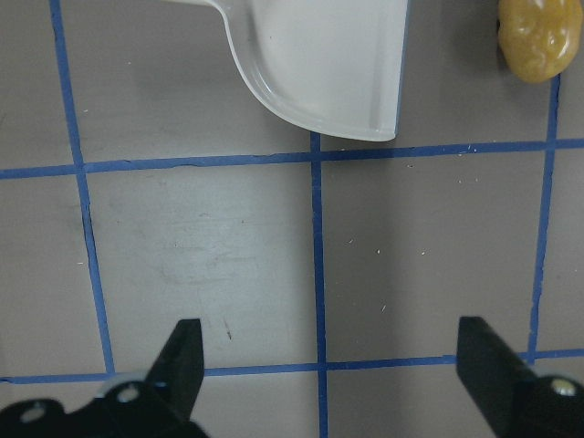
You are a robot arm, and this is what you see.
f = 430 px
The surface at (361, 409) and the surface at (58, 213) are 39.8 cm apart.
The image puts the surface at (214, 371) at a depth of 48.4 cm.
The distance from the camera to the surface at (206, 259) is 45.3 cm.
